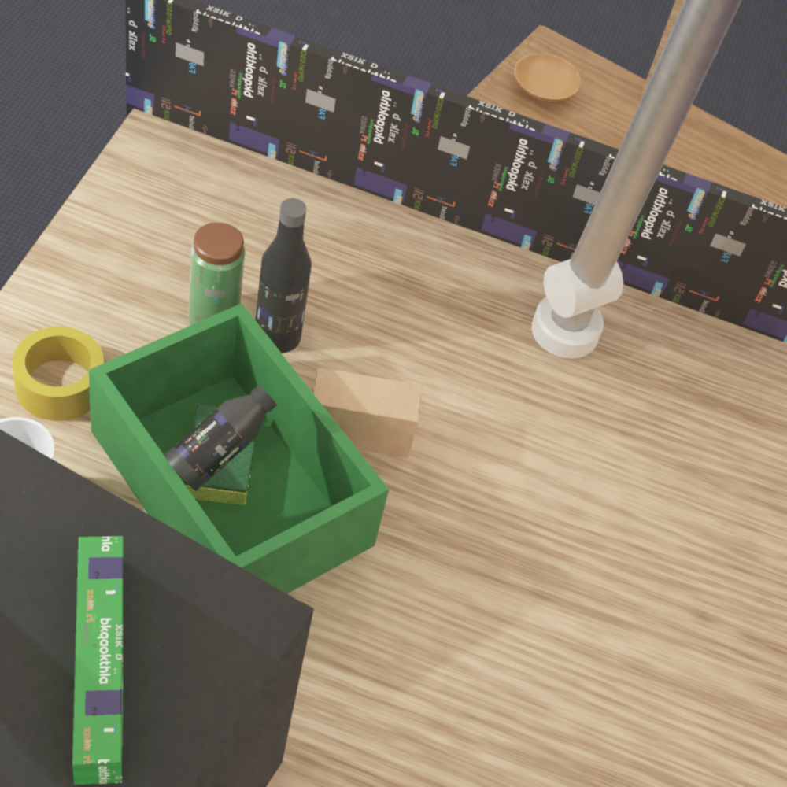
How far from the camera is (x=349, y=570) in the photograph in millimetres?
1626

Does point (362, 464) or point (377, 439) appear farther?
point (377, 439)

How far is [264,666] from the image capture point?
1.178m

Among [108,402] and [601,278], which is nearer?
[108,402]

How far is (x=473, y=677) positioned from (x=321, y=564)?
207 millimetres

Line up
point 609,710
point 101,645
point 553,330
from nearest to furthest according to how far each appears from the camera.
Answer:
point 101,645 → point 609,710 → point 553,330

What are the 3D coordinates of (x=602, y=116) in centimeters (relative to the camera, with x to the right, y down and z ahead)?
(42.1, -55.8, 289.5)

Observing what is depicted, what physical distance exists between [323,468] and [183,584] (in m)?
0.449

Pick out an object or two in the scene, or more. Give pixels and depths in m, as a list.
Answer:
- jar (215, 271): 1.691 m
- bottle (285, 279): 1.687 m

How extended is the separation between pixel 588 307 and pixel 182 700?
0.837 m

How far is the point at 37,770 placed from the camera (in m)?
1.100

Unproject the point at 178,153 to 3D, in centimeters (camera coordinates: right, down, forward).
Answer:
(-29.7, -33.1, 198.1)

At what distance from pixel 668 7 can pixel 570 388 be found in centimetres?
230.6

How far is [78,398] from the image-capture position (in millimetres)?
1670

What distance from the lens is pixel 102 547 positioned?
46.31 inches

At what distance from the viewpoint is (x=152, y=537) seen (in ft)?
4.052

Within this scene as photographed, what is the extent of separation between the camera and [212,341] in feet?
5.508

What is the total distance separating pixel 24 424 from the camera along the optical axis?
1.576 m
